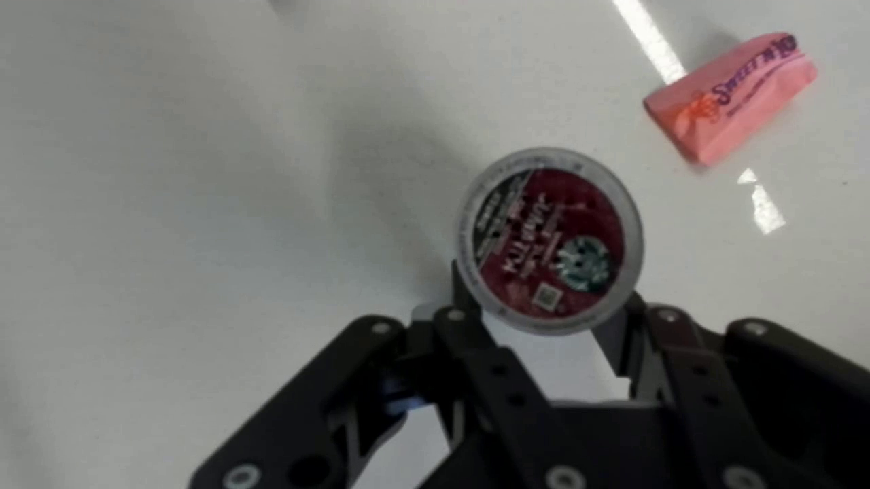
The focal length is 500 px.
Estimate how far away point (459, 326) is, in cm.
12.5
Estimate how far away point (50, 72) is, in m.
0.196
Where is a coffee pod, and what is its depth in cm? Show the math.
Pixel: (550, 240)
Endpoints: (550, 148), (550, 335)
Size in pixels = 335 - 148 = 187 px
True size ≈ 4.7 cm
Distance from the camera = focal length * true size / size in pixels = 500 * 4.7 / 187 = 12.6 cm
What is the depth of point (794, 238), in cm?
17.5
